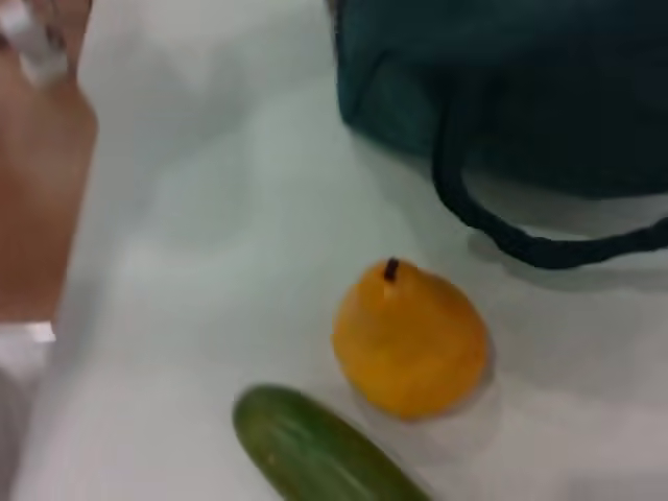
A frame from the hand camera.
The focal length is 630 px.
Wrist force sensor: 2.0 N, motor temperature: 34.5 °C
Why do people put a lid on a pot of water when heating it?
The lid keeps heat in, so the water boils sooner.
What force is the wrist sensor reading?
2.0 N
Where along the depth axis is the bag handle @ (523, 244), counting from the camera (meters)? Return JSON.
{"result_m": 0.351}
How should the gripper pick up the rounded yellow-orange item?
Close gently around its sides so it isn't bruised or dented.
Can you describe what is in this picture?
A yellow-orange pear-like fruit and a green cucumber-like item lie on a white surface near a dark teal bag with a looped handle.
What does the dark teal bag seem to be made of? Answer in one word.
Fabric
